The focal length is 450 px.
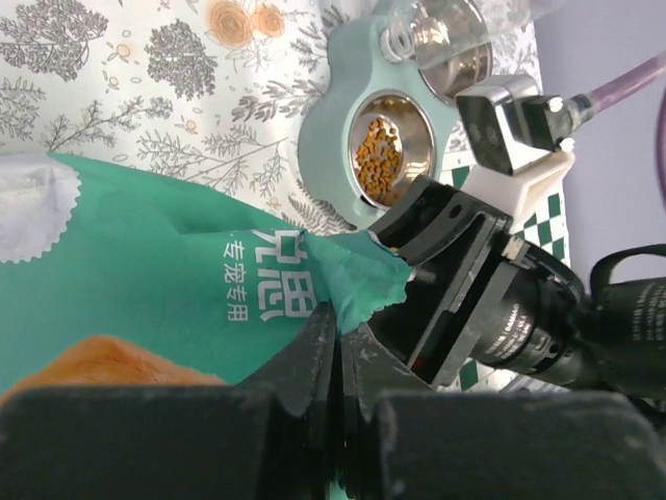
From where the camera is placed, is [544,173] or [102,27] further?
[102,27]

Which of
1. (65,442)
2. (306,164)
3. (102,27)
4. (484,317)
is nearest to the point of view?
(65,442)

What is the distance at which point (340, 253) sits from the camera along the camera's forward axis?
0.495ft

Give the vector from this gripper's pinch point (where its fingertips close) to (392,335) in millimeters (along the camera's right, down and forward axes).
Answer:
(26, 19, 57)

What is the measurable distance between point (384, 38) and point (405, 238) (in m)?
0.275

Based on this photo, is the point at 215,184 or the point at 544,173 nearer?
the point at 544,173

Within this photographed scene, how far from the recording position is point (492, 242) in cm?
18.9

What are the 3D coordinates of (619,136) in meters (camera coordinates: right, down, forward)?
(0.436, -0.172, 0.664)

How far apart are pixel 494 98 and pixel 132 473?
7.90 inches

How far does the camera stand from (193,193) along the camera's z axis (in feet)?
0.614

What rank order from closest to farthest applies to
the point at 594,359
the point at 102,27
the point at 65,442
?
the point at 65,442 → the point at 594,359 → the point at 102,27

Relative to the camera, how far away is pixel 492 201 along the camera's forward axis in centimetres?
21.3

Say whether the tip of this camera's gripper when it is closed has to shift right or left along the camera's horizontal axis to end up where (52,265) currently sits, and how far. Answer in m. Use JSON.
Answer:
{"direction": "left", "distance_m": 0.112}

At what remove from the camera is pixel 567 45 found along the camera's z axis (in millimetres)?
679

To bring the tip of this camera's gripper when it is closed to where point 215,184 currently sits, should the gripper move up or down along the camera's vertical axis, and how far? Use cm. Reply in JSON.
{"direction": "up", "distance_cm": 7.8}

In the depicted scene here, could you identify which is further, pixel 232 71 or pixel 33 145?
pixel 232 71

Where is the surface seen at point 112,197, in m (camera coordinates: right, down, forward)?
(-0.088, -0.021, 0.180)

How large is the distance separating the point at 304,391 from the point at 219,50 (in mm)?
389

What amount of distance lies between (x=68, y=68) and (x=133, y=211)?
0.748 ft

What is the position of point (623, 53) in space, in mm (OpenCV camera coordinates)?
(416, -281, 625)

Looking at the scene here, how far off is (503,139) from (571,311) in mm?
97

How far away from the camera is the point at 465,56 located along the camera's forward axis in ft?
1.702

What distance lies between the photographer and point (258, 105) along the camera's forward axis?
0.419 meters

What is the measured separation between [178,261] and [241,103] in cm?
28.1

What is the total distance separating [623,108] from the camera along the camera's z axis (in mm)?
647

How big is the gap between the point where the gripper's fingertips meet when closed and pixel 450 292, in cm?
6.5

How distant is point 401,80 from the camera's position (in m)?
0.449
